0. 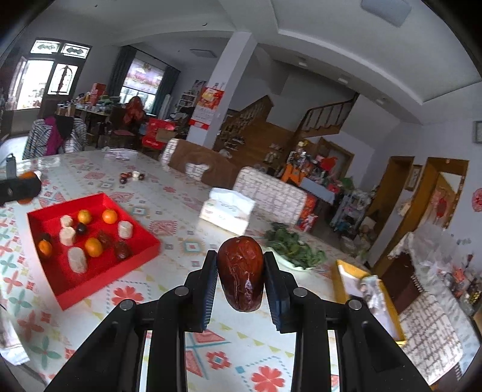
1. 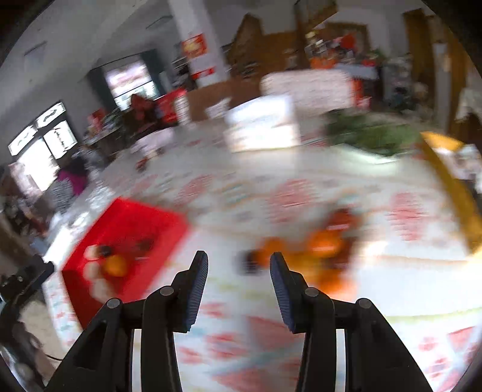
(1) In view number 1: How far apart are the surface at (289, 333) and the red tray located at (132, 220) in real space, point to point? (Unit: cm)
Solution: Approx. 33.3cm.
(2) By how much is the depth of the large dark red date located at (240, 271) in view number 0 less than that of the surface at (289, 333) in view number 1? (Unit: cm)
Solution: 4.6cm.
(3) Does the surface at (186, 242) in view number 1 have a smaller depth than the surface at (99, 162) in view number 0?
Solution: Yes.
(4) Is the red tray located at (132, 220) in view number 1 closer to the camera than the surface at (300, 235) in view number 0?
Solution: Yes.
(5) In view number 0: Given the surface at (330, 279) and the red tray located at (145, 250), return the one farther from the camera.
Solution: The surface at (330, 279).
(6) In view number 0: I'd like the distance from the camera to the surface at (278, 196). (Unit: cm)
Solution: Approx. 101.7cm.
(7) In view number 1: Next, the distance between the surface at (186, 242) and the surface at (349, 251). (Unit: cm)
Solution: Approx. 21.0cm.
